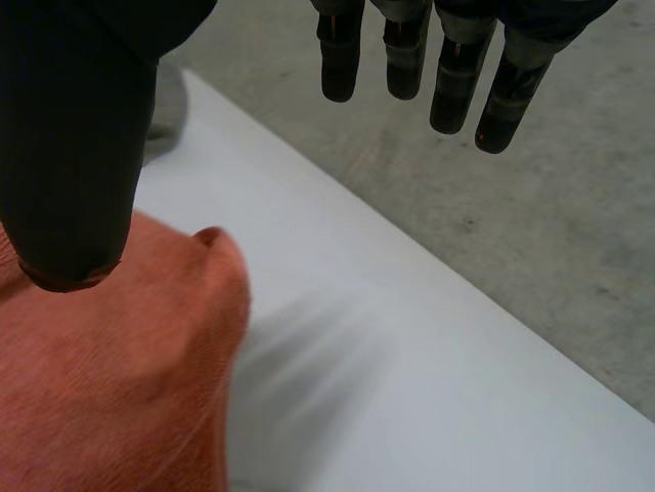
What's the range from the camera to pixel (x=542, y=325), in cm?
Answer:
60.4 cm
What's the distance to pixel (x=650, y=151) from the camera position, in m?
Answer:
0.504 m
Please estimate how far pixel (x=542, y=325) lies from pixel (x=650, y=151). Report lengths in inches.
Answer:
10.7 in
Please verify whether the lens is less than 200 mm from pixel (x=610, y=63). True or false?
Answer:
False
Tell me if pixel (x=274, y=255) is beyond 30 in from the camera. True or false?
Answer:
False
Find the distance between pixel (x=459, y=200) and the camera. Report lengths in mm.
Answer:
629 mm
